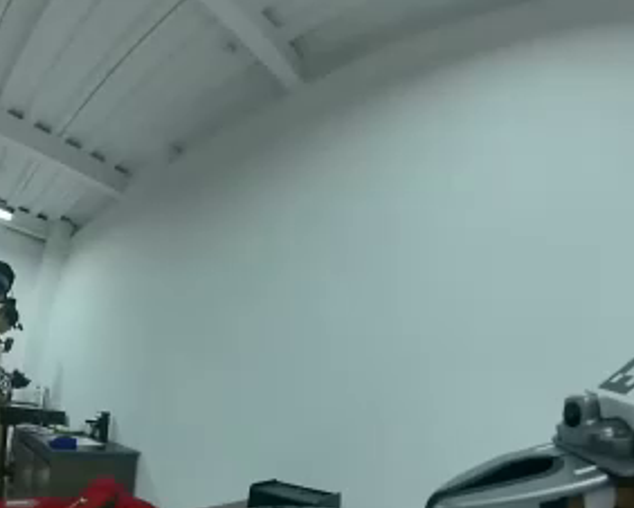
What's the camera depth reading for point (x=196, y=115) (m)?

2.30

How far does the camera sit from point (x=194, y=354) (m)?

1.47

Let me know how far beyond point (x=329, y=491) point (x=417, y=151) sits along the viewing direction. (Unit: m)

0.41

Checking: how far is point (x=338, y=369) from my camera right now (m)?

1.10

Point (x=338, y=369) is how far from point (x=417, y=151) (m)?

0.86

